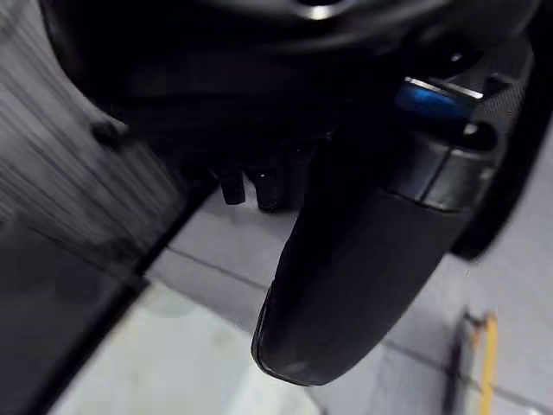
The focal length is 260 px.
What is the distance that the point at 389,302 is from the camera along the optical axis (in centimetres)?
7.2

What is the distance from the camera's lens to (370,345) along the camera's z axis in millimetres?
93

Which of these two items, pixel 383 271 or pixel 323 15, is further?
pixel 383 271

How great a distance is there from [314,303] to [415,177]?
47 mm

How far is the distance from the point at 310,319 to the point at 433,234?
0.05 meters

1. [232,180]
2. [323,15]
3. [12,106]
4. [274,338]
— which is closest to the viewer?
[323,15]

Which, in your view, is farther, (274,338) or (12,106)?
(12,106)

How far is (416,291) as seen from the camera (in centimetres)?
7.1

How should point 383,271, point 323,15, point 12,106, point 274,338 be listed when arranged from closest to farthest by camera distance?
1. point 323,15
2. point 383,271
3. point 274,338
4. point 12,106

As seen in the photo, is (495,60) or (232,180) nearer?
(495,60)

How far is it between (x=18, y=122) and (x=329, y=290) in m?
0.89

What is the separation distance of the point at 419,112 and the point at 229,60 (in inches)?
1.42

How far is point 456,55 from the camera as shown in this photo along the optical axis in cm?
4.5

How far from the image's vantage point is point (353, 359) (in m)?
0.10

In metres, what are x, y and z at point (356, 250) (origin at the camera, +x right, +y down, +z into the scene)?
(0.016, 0.008, 0.061)

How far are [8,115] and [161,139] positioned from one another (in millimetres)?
838

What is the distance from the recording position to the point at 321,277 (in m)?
0.07

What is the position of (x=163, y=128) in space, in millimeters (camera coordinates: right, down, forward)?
(-32, -23, 67)

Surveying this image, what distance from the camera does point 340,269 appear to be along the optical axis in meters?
0.07

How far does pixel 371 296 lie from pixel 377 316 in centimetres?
1.2

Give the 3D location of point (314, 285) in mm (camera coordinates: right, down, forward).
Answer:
(7, 19, 74)

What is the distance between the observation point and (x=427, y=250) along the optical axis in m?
0.06

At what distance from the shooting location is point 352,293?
70mm
